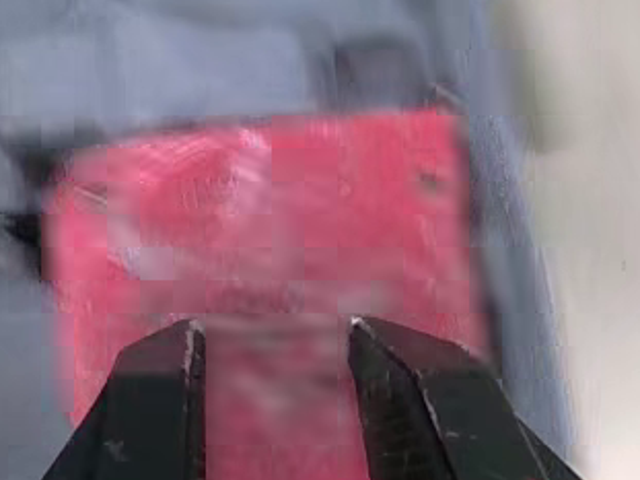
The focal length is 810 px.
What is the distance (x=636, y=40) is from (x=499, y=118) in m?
0.043

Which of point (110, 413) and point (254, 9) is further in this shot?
point (254, 9)

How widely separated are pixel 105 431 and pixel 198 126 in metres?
0.057

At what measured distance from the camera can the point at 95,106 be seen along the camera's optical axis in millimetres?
117

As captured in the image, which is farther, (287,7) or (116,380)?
(287,7)

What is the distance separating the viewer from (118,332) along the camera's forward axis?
0.103 m

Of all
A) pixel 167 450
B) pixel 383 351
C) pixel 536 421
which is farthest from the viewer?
pixel 536 421

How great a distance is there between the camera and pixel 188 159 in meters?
0.110

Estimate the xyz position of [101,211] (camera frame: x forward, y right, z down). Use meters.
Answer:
(0.106, -0.029, -0.004)

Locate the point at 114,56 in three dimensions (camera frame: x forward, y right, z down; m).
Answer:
(0.119, -0.031, -0.027)

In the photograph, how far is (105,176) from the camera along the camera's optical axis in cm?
10.8

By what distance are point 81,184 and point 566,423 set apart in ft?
0.242

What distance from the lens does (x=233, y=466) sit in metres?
0.101

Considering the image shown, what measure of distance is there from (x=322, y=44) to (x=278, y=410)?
0.194 feet

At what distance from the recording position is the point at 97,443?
0.068 metres

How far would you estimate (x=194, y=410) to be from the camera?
0.249ft

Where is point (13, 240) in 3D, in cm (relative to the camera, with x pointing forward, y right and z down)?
(11.5, -4.6, 0.0)

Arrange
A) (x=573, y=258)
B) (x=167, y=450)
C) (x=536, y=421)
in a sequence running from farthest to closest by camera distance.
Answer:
1. (x=573, y=258)
2. (x=536, y=421)
3. (x=167, y=450)

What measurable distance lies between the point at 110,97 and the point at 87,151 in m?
0.011

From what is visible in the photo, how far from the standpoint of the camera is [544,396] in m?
0.115

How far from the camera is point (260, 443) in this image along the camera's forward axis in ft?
0.334

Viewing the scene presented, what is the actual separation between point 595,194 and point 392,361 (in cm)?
7.1

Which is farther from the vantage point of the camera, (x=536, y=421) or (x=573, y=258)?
(x=573, y=258)
